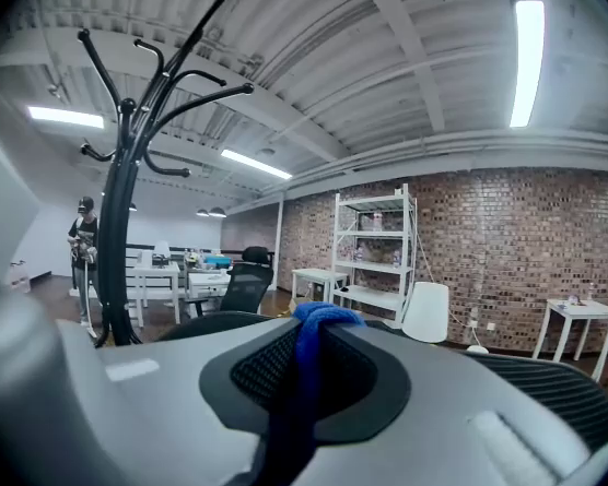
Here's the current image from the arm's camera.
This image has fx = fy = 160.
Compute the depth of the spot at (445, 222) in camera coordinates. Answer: around 1.79 metres
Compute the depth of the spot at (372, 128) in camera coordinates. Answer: around 2.04 metres
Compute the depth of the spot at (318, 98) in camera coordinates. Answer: around 1.64 metres
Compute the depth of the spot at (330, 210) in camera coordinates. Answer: around 3.26 metres
